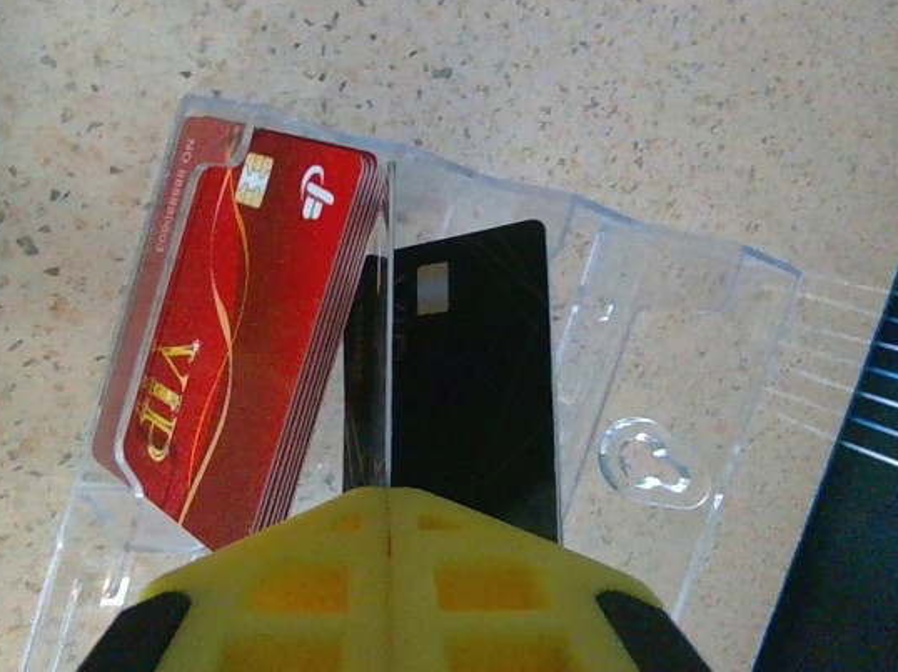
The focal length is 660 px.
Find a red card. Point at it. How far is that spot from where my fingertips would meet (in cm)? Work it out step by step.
Where the fingertips would meet: at (389, 521), depth ~ 9.3 cm
Red card: at (222, 387), depth ~ 13.7 cm
Ahead = object depth - fingertip depth = 13.7 - 9.3 = 4.4 cm
Right of the fingertips ~ -3.4 cm
Down from the fingertips ~ -1.2 cm
Distance = sqrt(ahead**2 + right**2 + down**2) = sqrt(4.4**2 + (-3.4)**2 + (-1.2)**2) = 5.7 cm
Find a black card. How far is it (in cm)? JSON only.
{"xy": [474, 439], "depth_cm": 12.4}
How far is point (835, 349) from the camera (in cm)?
39.6
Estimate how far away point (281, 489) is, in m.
0.130
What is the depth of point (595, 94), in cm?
23.0
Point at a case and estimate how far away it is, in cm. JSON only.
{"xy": [668, 320], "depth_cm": 28.8}
